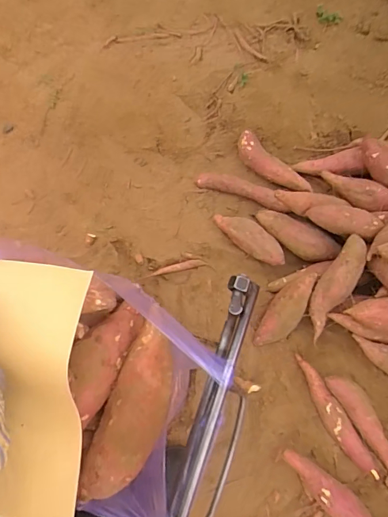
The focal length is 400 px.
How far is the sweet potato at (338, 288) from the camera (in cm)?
87.4
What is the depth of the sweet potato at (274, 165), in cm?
104.1
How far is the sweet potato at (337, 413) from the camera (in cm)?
84.1
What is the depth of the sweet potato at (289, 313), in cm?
93.4
